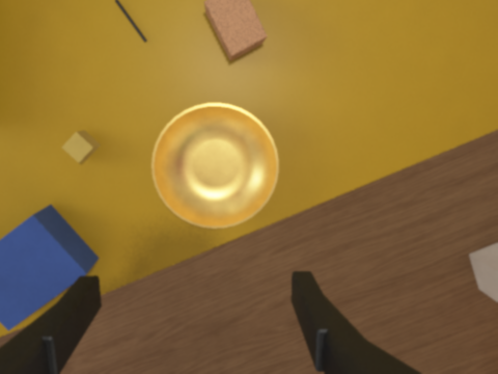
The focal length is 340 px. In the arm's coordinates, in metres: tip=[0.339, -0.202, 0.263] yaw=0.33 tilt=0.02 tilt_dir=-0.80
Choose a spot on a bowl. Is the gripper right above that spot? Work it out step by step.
Bowl: pixel (215, 165)
Going straight down, the gripper lands at: (213, 154)
Gap right in the image ≈ 0.002 m
Gap up in the image ≈ -0.015 m
Image right, in the arm's axes = (cos(yaw), sin(yaw)) = (cos(0.33), sin(0.33)) = (0.946, 0.324)
Image up, in the arm's axes = (-sin(yaw), cos(yaw)) = (-0.324, 0.946)
Move = gap right × image right + gap up × image up = 0.002 × (0.946, 0.324) + (-0.015) × (-0.324, 0.946) = (0.007, -0.014) m
Target = tip + move = (0.339, -0.202) + (0.007, -0.014) = (0.346, -0.216) m
Length of the move = √(0.007² + (-0.014)²) = 0.016 m
Lined up (within 0.02 m)? 0.016 < 0.02, so yes
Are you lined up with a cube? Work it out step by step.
Cube: pixel (81, 145)
Going straight down, the gripper lands at: (213, 154)
Gap right in the image ≈ -0.159 m
Gap up in the image ≈ 0.016 m
Image right, in the arm's axes = (cos(yaw), sin(yaw)) = (cos(0.33), sin(0.33)) = (0.946, 0.324)
Image up, in the arm's axes = (-sin(yaw), cos(yaw)) = (-0.324, 0.946)
Move = gap right × image right + gap up × image up = -0.159 × (0.946, 0.324) + 0.016 × (-0.324, 0.946) = (-0.156, -0.036) m
Target = tip + move = (0.339, -0.202) + (-0.156, -0.036) = (0.183, -0.238) m
Length of the move = √((-0.156)² + (-0.036)²) = 0.160 m
Lined up (within 0.02 m)? 0.160 ≥ 0.02, so no
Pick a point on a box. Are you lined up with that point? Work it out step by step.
Box: pixel (234, 21)
Going straight down, the gripper lands at: (213, 154)
Gap right in the image ≈ 0.027 m
Gap up in the image ≈ 0.153 m
Image right, in the arm's axes = (cos(yaw), sin(yaw)) = (cos(0.33), sin(0.33)) = (0.946, 0.324)
Image up, in the arm's axes = (-sin(yaw), cos(yaw)) = (-0.324, 0.946)
Move = gap right × image right + gap up × image up = 0.027 × (0.946, 0.324) + 0.153 × (-0.324, 0.946) = (-0.024, 0.153) m
Target = tip + move = (0.339, -0.202) + (-0.024, 0.153) = (0.315, -0.049) m
Length of the move = √((-0.024)² + 0.153²) = 0.155 m
Lined up (within 0.02 m)? 0.155 ≥ 0.02, so no
